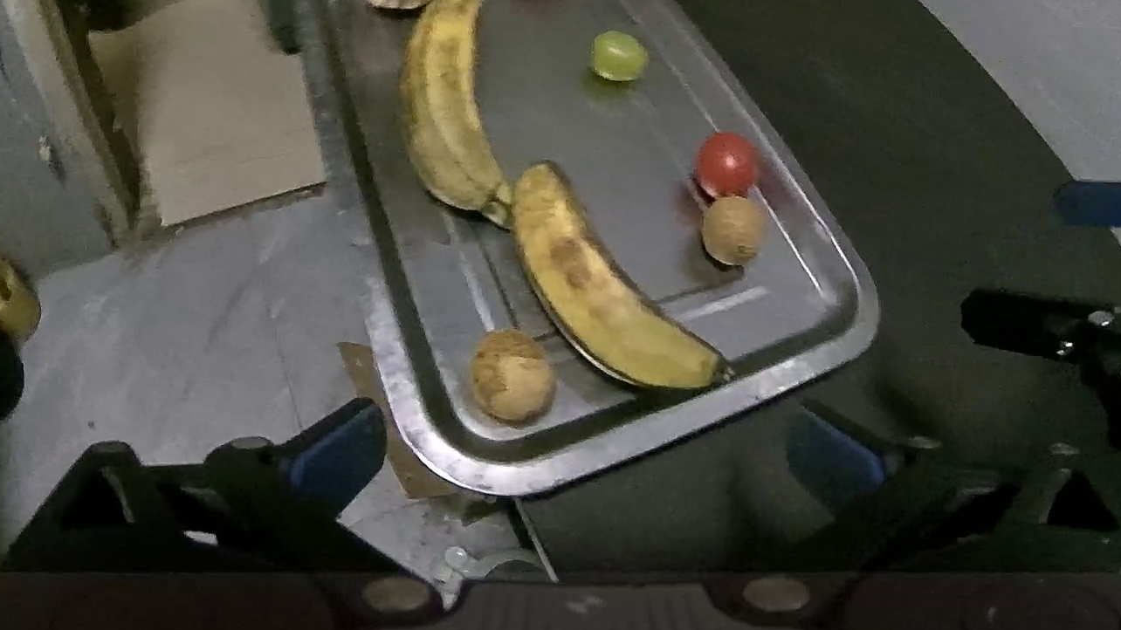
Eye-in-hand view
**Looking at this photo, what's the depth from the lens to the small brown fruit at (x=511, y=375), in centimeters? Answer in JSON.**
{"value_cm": 19.6}

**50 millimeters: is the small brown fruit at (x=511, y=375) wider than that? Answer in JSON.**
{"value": false}

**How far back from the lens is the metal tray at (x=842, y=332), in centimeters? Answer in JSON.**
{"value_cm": 25.3}

